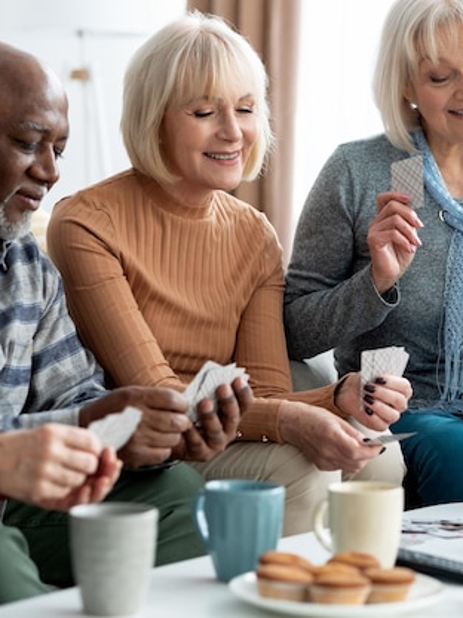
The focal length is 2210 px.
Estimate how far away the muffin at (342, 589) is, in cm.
216.6
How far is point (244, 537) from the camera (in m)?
2.306
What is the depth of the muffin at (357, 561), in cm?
222.5
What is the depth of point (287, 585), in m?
2.184
